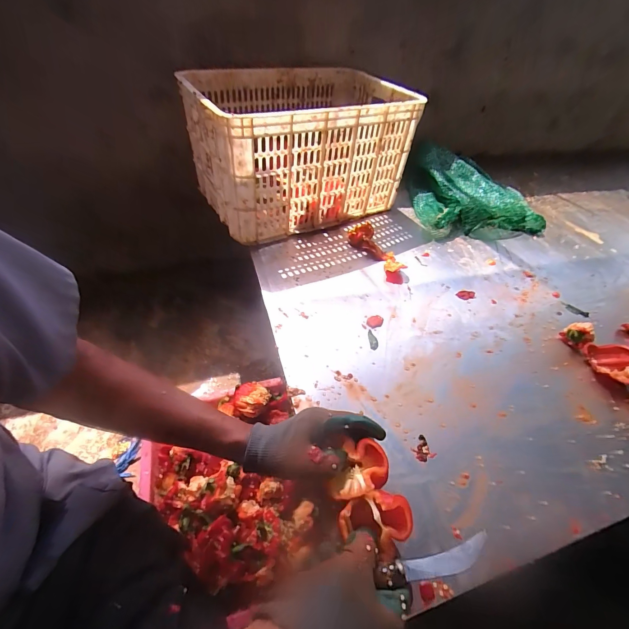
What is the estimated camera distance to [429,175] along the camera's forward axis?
3.317 feet

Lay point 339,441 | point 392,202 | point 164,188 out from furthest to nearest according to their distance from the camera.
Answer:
point 164,188 → point 392,202 → point 339,441

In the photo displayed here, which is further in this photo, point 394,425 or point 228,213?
point 228,213

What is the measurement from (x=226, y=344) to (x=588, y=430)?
919 millimetres

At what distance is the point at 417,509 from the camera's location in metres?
0.430

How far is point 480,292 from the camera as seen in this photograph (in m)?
0.746

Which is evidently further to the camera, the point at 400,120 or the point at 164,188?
the point at 164,188

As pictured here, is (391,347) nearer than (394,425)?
No

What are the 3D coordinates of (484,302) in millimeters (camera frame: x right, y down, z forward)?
(381, -26, 723)

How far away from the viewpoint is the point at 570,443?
509mm

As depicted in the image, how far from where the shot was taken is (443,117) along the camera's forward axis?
1136mm

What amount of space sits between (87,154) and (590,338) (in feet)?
4.726

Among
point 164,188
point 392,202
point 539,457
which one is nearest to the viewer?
point 539,457

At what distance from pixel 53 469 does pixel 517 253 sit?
1085 mm

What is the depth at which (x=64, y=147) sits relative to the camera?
3.325 ft

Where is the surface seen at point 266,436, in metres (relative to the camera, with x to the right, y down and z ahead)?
(-0.060, 0.153, 0.406)

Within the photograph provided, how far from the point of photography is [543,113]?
1314 mm

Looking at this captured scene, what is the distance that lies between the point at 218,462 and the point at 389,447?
31.6 cm

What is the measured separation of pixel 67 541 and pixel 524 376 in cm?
71.2

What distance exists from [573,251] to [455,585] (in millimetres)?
920

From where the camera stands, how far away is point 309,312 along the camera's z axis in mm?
667

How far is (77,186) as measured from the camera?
108.3cm

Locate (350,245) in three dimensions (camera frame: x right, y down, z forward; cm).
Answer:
(9.3, -18.0, 83.9)
